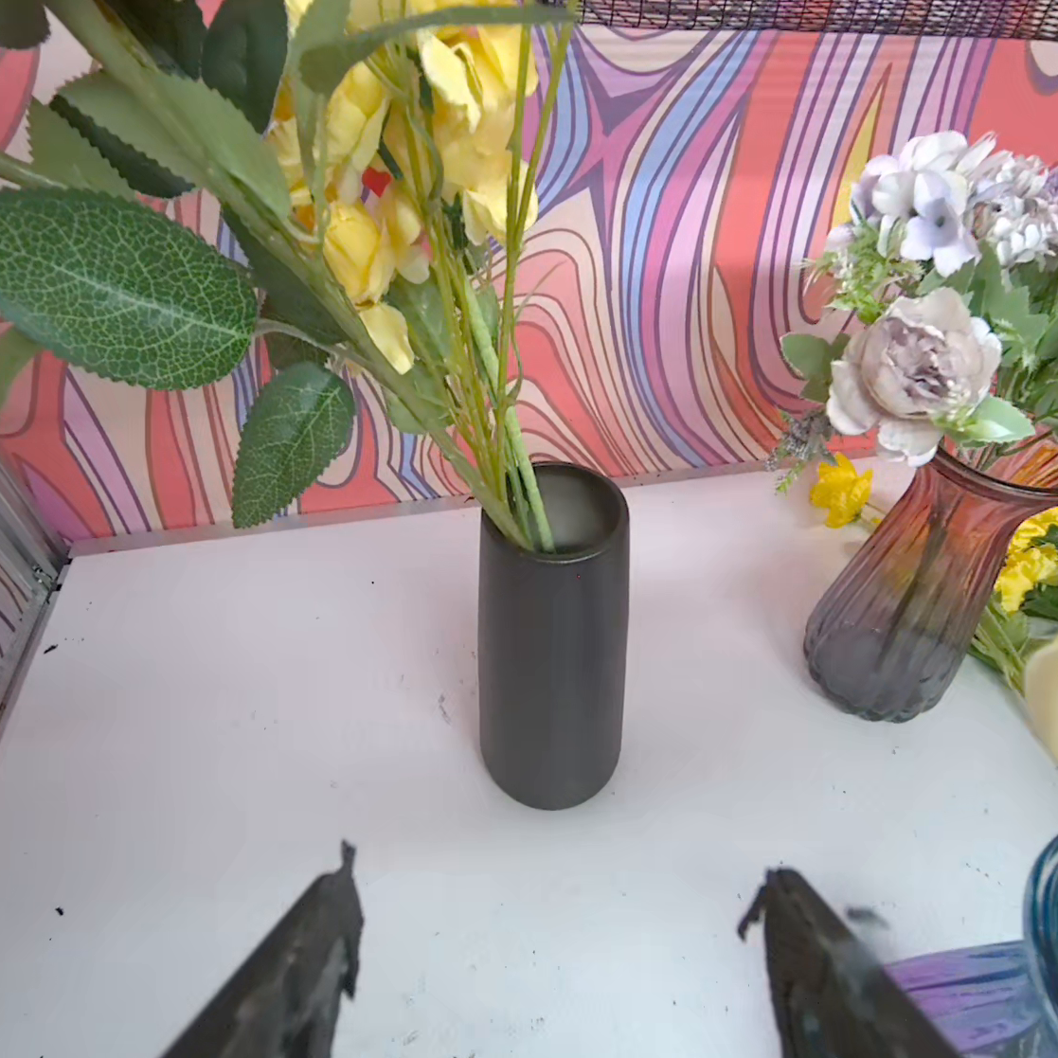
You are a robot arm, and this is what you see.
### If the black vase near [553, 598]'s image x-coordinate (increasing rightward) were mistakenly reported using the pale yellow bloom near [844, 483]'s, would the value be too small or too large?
Too large

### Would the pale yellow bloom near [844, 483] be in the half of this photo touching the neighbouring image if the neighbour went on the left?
No

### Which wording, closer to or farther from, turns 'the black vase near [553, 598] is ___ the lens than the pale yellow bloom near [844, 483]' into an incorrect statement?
Farther from

